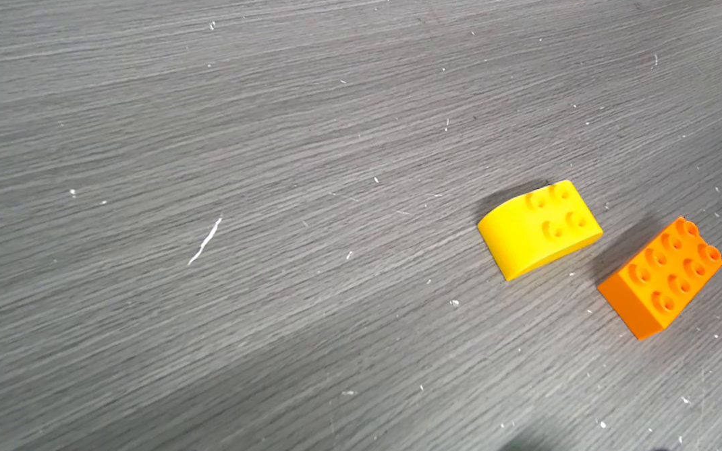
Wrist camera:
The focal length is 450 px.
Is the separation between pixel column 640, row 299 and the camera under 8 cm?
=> no
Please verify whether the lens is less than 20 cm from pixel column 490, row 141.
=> no
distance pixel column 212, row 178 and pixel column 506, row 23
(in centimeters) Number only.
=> 22.9
